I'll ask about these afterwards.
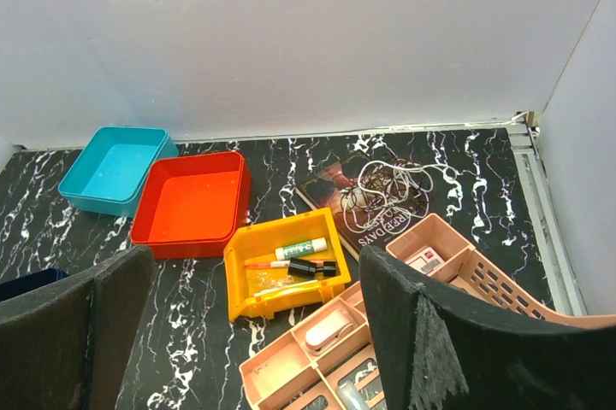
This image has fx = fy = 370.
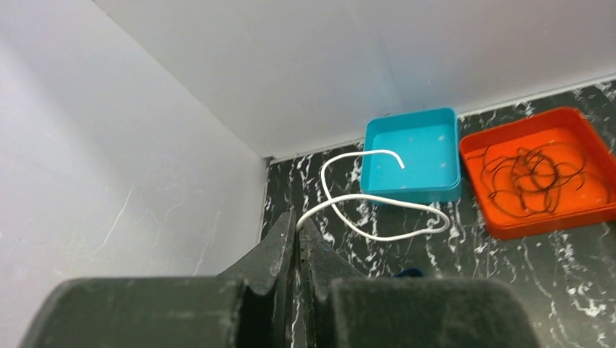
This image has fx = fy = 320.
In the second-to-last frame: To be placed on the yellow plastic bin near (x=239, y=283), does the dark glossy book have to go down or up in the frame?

down

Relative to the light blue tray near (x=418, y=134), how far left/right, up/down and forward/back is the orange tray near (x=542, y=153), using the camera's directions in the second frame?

right: 169mm, down: 53mm, back: 142mm

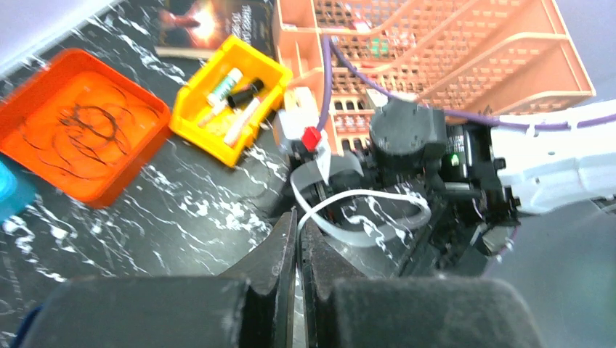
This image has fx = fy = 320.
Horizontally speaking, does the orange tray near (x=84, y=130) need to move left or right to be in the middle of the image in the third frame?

right

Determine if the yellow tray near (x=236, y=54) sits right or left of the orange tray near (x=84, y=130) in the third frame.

right

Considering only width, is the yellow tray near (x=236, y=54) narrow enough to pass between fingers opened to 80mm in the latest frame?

no

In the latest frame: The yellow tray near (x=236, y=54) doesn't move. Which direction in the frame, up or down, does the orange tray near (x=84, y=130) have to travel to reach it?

up

